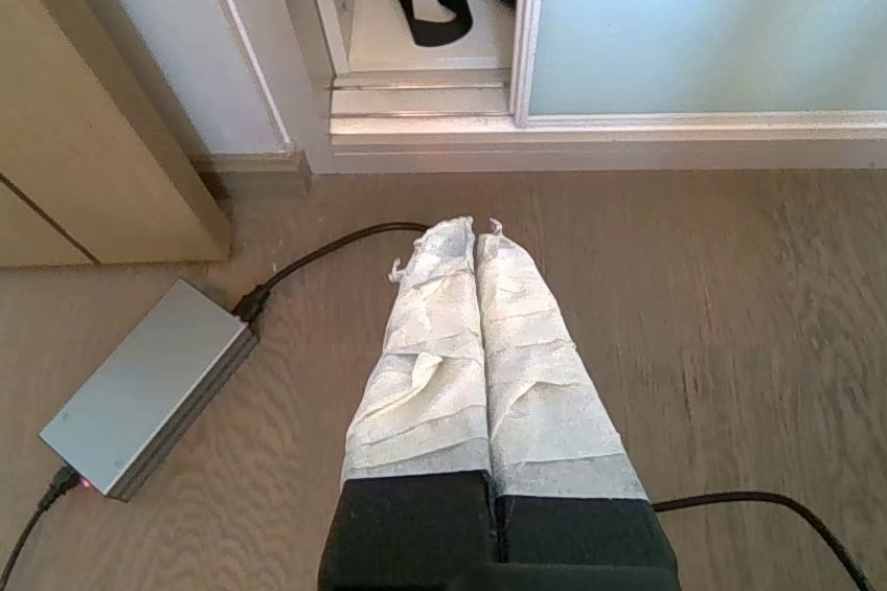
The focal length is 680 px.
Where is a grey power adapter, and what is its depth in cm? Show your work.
Location: (115, 430)
Endpoints: (79, 472), (219, 306)
Size in pixels = √((219 − 79)² + (472 − 306)²) = 217 px
Actual size ≈ 21.8 cm
Depth = focal length × actual size ÷ size in pixels = 680 × 21.8 ÷ 217 = 68.3 cm
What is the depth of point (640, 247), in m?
0.800
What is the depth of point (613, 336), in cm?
75.7
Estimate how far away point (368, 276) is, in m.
0.813
